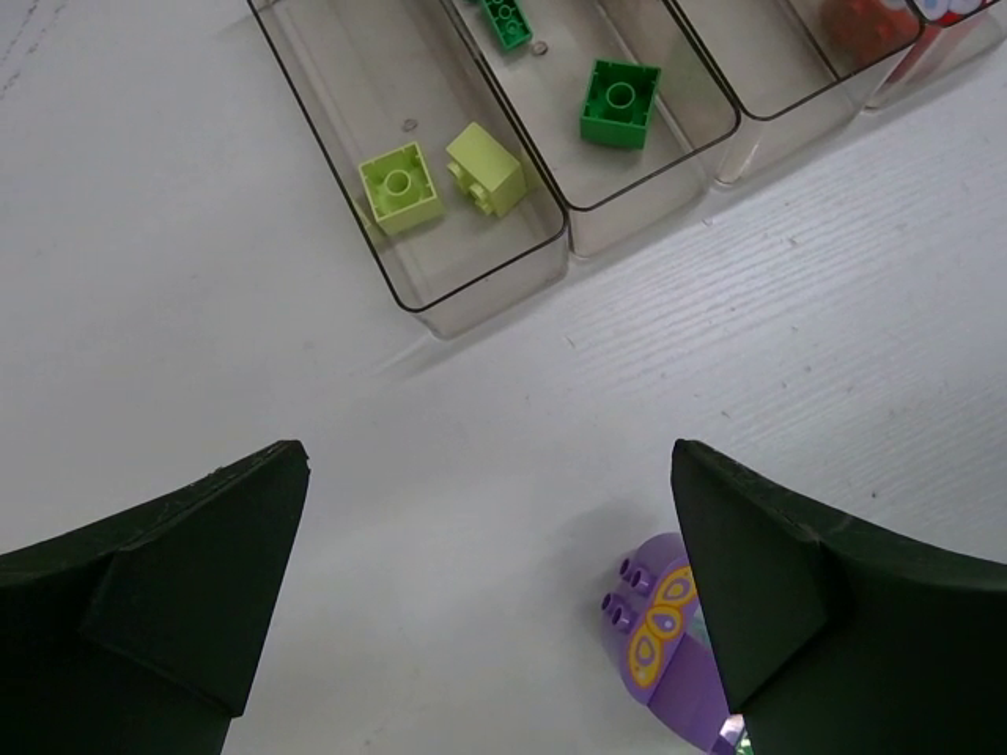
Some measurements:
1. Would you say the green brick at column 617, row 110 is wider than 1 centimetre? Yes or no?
yes
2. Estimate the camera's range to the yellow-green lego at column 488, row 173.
about 28.0 centimetres
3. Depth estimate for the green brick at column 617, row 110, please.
about 28.7 centimetres
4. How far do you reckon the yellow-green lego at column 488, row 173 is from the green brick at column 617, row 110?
about 6.8 centimetres
